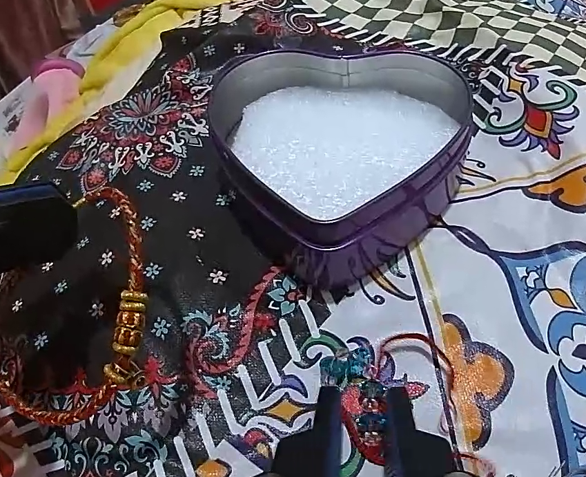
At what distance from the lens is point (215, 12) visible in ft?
0.956

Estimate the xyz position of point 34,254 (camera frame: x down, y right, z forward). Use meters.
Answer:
(0.002, -0.070, 0.100)

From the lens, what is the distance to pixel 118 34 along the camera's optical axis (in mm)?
427

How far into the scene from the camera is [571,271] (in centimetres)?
13.1

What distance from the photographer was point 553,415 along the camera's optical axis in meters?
0.102

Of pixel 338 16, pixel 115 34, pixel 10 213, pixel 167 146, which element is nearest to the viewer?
pixel 10 213

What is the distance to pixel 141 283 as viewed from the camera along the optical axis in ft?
0.309

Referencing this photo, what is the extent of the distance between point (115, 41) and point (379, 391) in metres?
0.475

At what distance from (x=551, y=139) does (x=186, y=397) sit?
169 millimetres

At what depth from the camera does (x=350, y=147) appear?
0.148 m

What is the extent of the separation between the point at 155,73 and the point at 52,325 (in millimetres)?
195

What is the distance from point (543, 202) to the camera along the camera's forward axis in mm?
145

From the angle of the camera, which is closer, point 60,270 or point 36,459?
point 36,459

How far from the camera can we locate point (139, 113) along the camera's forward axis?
0.673 feet

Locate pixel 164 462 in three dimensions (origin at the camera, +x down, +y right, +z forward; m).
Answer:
(0.062, -0.039, 0.107)

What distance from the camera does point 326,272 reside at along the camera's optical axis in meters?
0.133

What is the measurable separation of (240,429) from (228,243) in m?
0.067

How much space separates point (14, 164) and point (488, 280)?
47.0 centimetres

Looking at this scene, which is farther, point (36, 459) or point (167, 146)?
point (167, 146)

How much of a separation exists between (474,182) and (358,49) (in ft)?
0.379

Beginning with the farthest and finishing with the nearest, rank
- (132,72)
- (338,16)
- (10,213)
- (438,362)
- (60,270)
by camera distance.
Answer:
(132,72)
(338,16)
(60,270)
(438,362)
(10,213)

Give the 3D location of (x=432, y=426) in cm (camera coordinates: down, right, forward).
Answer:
(5.3, 3.9, 10.8)

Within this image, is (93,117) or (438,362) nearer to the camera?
(438,362)
